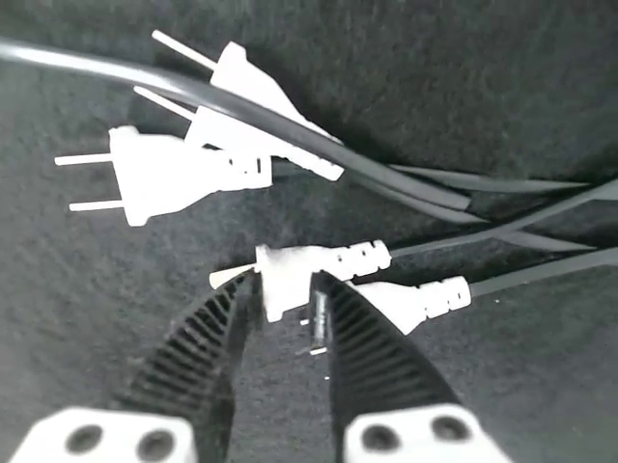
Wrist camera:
Prompt: What's the depth of the black worktop at column 87, row 288 in this frame (centimeters)? Leave out the unit.
Response: 12.0

Prompt: What's the depth of the spot at column 69, row 48 in this frame (centimeters)? Leave out the unit.
Response: 8.7

Prompt: What's the depth of the spot at column 140, row 407 in this frame (centimeters)? Leave out the unit.
Response: 8.1

Prompt: What's the depth of the spot at column 235, row 45 in this frame (centimeters)? Leave out the unit.
Response: 8.8

Prompt: What's the depth of the spot at column 323, row 87 in this frame (centimeters)? Leave out the unit.
Response: 9.3

Prompt: What's the depth of the spot at column 392, row 146 in this frame (centimeters)? Leave out the unit.
Response: 10.3

Prompt: I'd like the distance from the camera to the spot at column 22, row 333. (Unit: centimeters) Leave out the unit.
Response: 12.9

